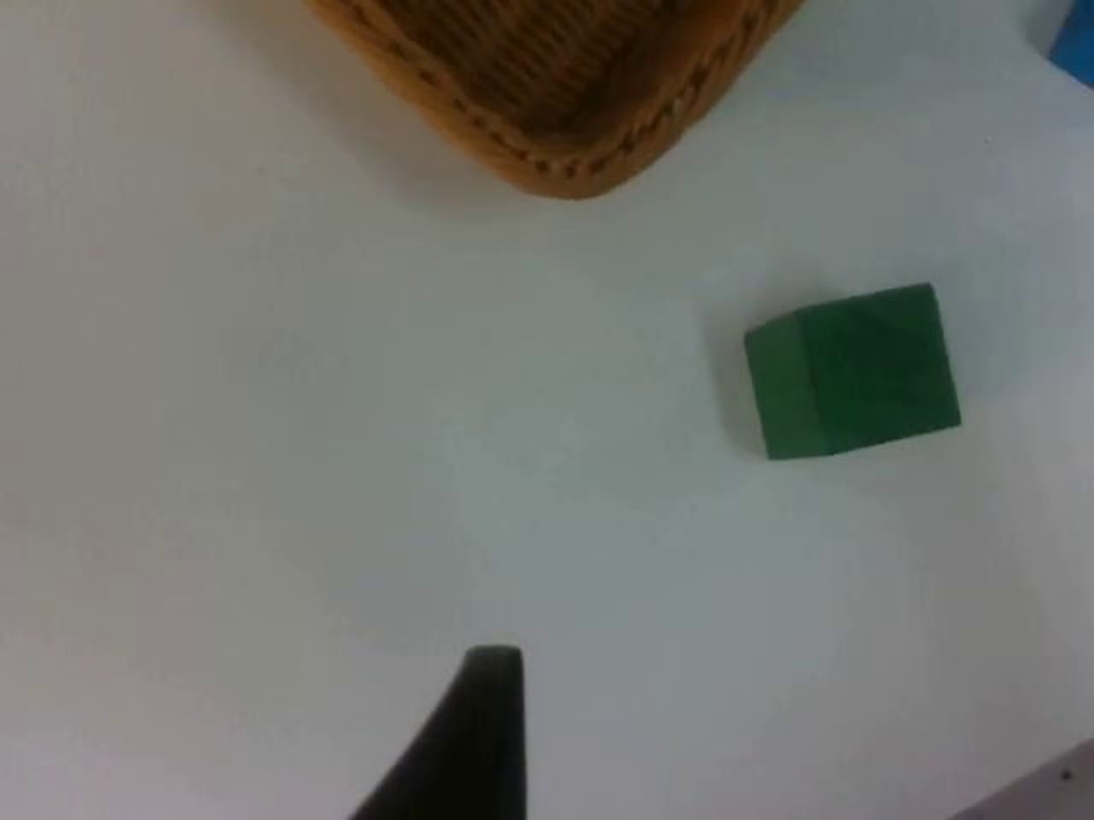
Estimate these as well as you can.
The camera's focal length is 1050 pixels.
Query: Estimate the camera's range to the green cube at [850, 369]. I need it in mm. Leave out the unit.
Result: 338
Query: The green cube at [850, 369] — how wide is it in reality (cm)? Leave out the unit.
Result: 6.6
